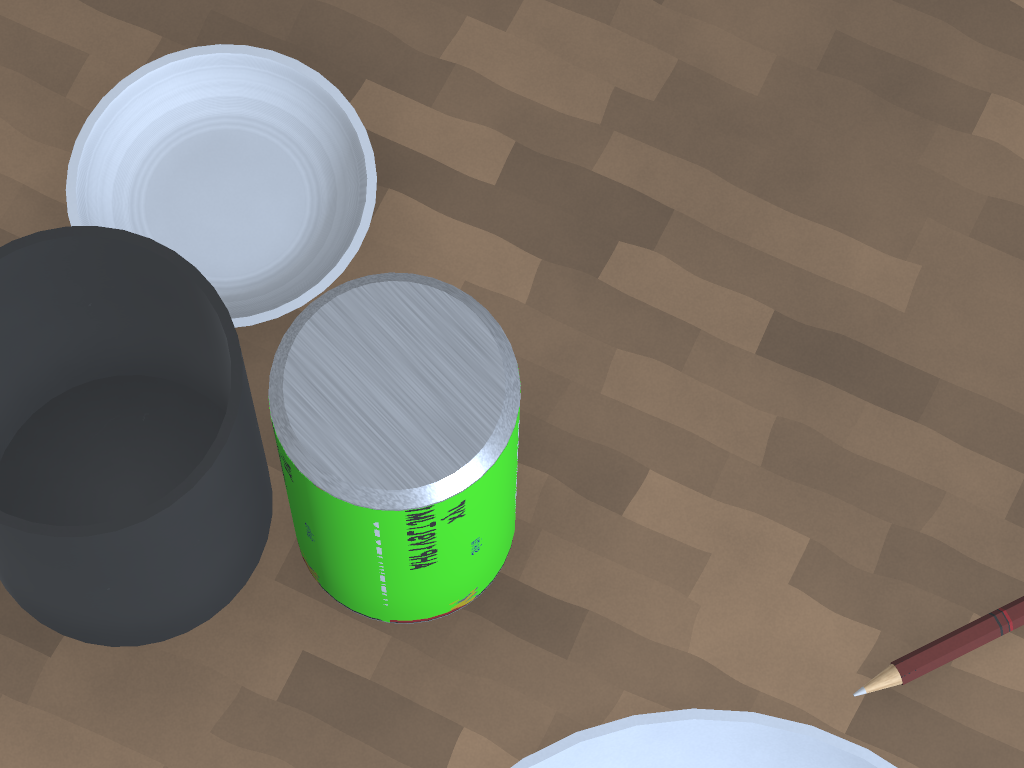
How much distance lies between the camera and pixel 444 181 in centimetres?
88.0

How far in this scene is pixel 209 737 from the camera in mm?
819

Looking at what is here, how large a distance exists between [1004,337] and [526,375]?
0.149m

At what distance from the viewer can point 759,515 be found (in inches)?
33.22

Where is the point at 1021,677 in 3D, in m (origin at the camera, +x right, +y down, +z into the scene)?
(0.151, 0.087, 0.828)

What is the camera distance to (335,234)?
863mm

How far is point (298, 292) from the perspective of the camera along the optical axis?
85.1 centimetres

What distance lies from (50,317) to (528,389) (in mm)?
151

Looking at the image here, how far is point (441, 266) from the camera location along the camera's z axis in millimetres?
870

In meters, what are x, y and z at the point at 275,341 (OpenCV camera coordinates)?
(-0.073, -0.013, 0.861)

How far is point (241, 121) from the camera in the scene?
88.1cm

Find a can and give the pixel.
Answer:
(398, 444)

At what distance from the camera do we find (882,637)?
0.831 m

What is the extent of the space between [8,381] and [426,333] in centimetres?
15.0

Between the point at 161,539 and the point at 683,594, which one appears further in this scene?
the point at 683,594

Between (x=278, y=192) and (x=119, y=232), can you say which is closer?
(x=119, y=232)

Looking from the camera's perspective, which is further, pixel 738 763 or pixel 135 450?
pixel 135 450

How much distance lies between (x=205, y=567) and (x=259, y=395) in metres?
0.083
